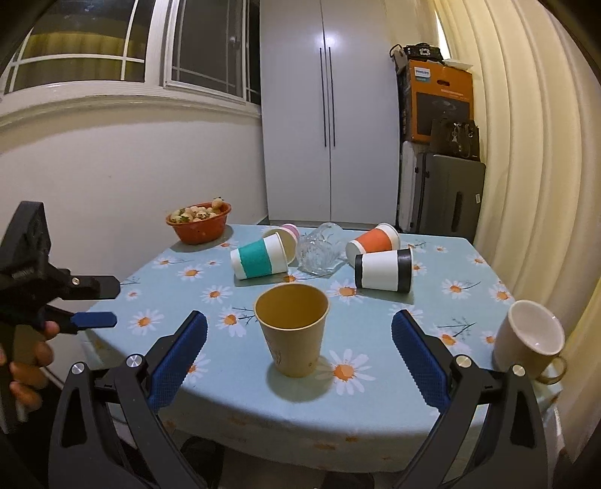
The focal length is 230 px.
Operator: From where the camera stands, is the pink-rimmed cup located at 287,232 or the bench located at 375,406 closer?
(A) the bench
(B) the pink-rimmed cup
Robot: (A) the bench
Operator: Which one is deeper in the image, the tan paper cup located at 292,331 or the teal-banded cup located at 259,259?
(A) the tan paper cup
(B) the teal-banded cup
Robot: (B) the teal-banded cup
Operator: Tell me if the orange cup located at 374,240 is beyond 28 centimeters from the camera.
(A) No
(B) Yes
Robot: (B) Yes
